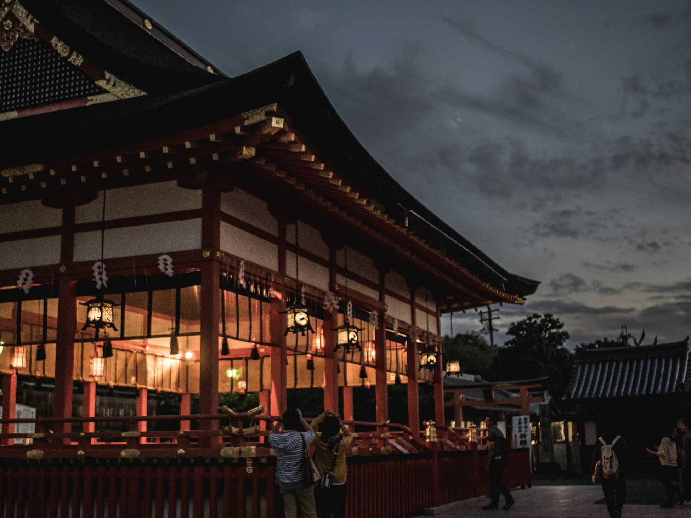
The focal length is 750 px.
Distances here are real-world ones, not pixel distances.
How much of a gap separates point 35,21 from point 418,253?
9.21 m

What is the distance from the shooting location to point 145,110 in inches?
389

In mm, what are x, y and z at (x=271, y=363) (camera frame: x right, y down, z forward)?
(-1239, 1749, 12488)

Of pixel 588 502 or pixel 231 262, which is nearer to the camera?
pixel 231 262

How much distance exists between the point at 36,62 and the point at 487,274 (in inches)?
470

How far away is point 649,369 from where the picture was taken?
84.1 ft

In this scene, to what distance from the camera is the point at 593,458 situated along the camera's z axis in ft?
39.9

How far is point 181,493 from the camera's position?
9.29 m

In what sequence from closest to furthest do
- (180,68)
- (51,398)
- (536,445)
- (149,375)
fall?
(180,68) < (149,375) < (51,398) < (536,445)

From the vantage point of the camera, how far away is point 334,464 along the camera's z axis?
8.95 meters

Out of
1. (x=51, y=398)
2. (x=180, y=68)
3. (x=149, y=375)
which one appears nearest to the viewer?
(x=180, y=68)

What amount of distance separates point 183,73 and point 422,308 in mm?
10319

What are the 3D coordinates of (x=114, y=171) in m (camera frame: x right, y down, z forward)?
(-3.46, -1.31, 11.05)

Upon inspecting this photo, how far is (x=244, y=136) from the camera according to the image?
9.97 metres

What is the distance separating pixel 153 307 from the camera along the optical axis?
16631 mm

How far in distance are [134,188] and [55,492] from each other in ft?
15.1

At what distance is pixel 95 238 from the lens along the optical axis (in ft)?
38.1

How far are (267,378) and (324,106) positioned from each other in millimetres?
10461

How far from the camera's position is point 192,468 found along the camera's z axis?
9.25 metres

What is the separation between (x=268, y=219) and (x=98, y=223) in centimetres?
279

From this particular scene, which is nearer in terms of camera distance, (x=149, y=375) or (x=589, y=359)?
(x=149, y=375)

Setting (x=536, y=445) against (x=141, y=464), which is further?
(x=536, y=445)

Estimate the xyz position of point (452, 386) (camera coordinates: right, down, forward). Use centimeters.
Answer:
(430, 514, 3021)
